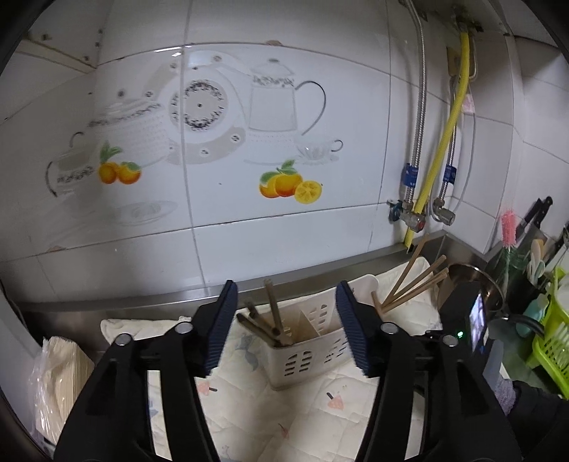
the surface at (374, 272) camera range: 45.0 cm
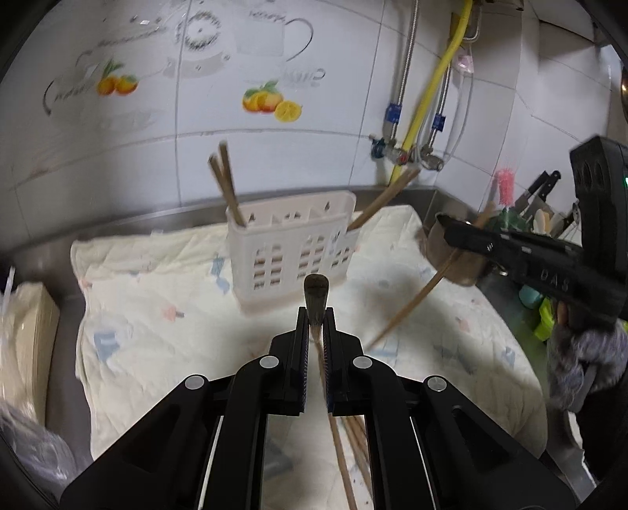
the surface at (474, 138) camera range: 48.4 cm
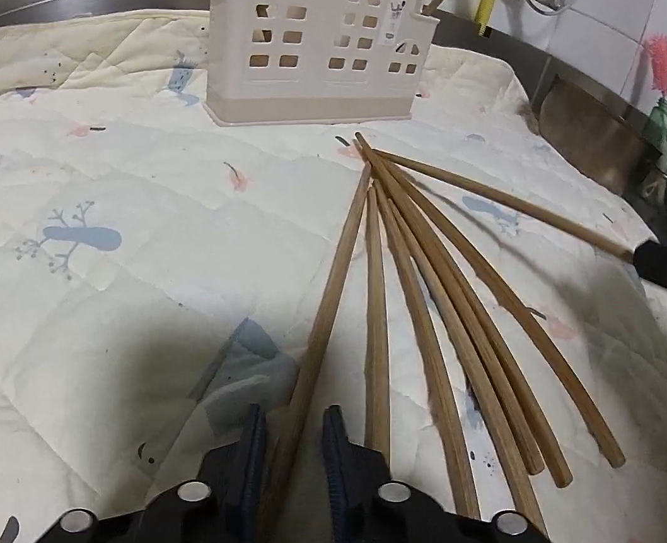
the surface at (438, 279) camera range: 18.6 cm
